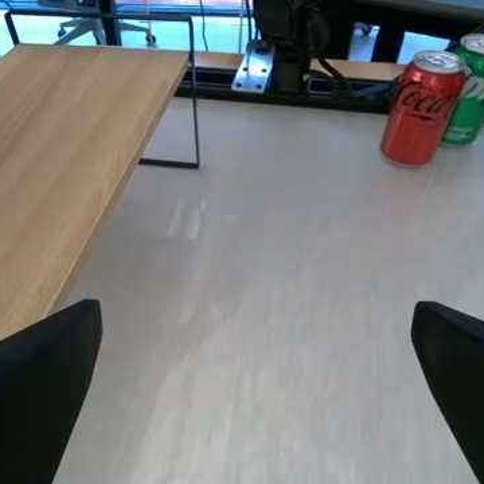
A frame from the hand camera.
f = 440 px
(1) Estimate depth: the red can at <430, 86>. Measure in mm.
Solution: Somewhere near 454 millimeters.
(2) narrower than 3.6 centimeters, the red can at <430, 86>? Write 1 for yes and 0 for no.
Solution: 0
